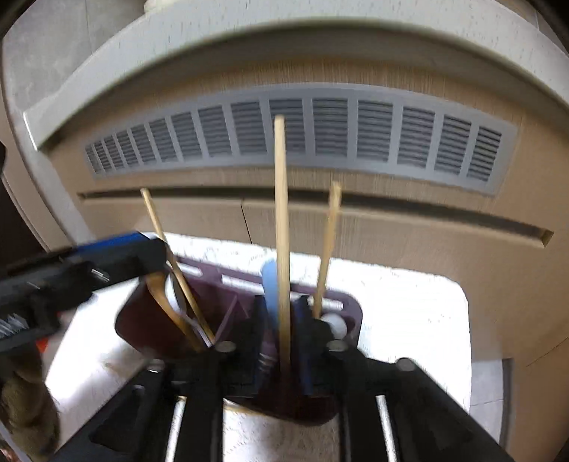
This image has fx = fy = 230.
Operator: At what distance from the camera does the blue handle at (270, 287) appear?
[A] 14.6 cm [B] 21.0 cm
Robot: A
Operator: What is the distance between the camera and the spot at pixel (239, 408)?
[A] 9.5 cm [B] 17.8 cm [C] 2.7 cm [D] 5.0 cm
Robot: B
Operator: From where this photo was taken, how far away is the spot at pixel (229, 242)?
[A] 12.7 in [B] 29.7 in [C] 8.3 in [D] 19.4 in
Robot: A
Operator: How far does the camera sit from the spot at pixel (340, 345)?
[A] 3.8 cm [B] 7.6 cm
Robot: B
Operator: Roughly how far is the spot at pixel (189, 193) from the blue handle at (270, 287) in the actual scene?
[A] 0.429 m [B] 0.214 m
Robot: B
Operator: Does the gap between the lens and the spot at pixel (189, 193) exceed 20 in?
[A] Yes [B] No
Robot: B
